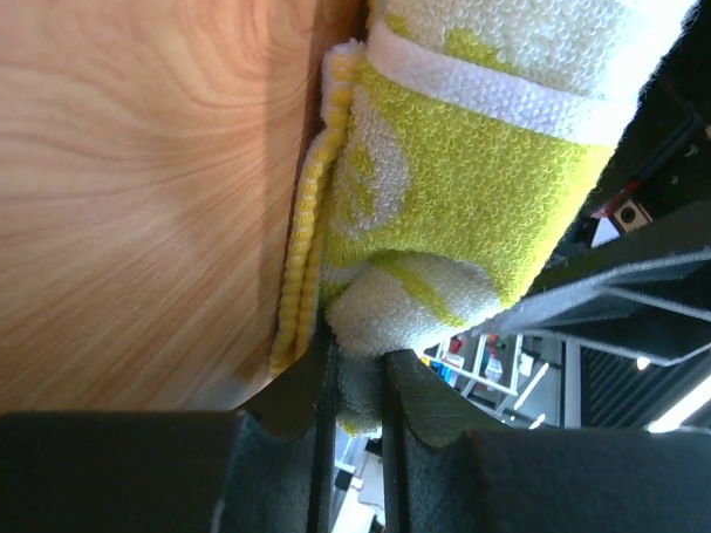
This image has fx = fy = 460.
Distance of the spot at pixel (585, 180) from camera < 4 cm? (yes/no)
no
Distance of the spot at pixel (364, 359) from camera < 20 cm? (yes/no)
yes
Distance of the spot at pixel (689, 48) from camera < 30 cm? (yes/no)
yes
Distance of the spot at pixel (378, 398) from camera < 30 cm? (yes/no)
yes
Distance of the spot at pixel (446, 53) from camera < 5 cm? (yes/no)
no
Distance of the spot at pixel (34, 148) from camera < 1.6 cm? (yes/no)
no
